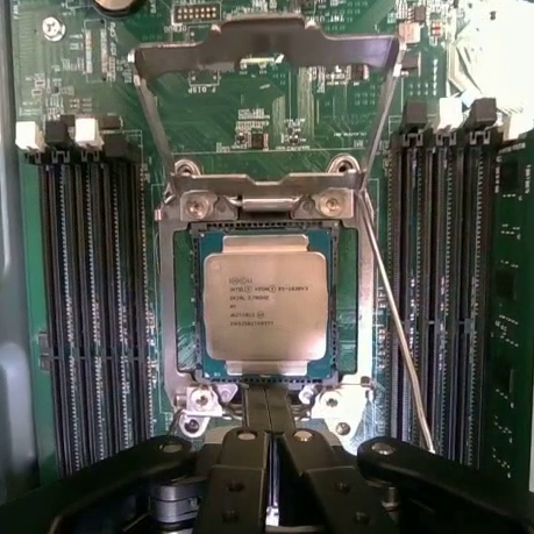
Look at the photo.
the cpu near (x=267, y=301) real width: 4.4 cm
camera proximity the green motherboard near (x=242, y=122) vs the load plate near (x=267, y=42): The load plate
the cpu near (x=267, y=301) depth (from camera): 16.1 cm
